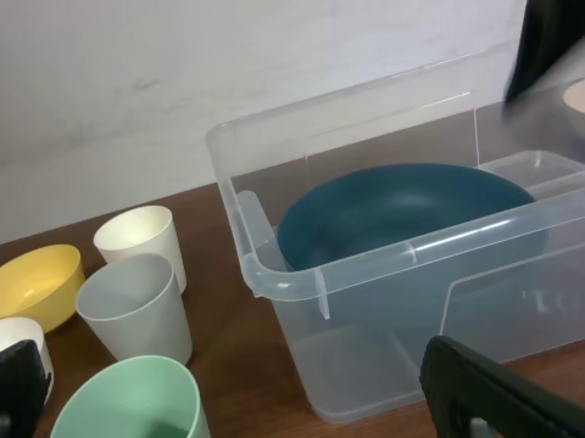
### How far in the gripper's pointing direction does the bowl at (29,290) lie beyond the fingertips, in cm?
30.7

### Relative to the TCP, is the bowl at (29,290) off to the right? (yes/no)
no

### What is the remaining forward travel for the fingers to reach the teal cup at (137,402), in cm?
9.1

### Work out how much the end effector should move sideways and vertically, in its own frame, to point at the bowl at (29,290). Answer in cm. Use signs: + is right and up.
[-24.5, -20.5]

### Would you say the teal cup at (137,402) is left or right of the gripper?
left

